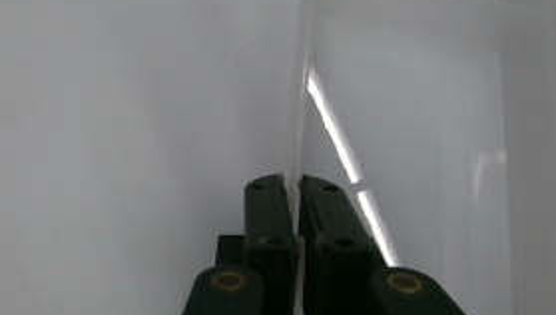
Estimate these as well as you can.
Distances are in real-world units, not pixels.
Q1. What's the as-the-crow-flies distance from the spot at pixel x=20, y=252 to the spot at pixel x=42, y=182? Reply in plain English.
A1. The actual distance between the spot at pixel x=20, y=252 and the spot at pixel x=42, y=182 is close to 0.7 in.

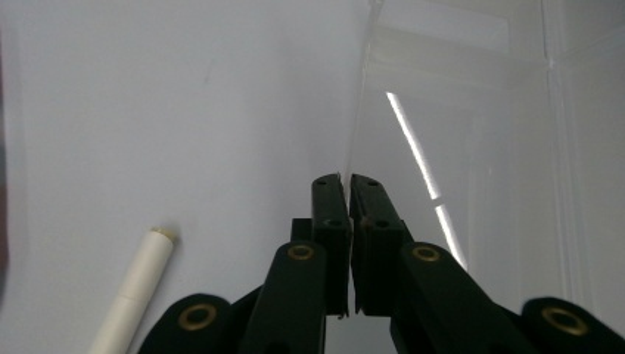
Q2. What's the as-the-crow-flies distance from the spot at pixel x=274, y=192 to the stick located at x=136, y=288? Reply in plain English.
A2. The actual distance between the spot at pixel x=274, y=192 and the stick located at x=136, y=288 is close to 2.8 in.

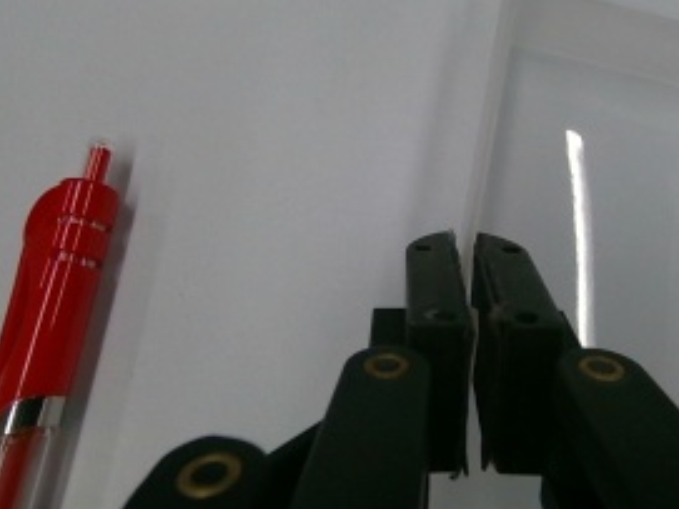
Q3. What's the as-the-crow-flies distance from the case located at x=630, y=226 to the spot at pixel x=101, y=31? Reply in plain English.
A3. The actual distance between the case located at x=630, y=226 and the spot at pixel x=101, y=31 is close to 5.5 in.

